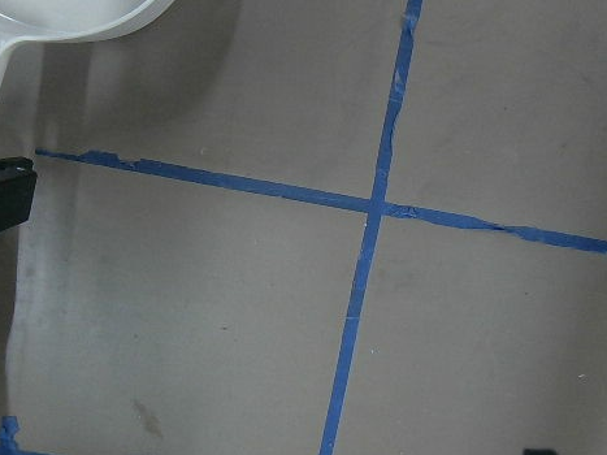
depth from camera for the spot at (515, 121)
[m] 0.427 m.
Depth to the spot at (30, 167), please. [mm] 342 mm.
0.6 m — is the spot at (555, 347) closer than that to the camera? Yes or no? Yes.
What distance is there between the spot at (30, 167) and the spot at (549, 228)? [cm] 34.7 cm.
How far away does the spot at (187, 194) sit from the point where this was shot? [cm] 43.1 cm.
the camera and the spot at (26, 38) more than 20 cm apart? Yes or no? Yes.
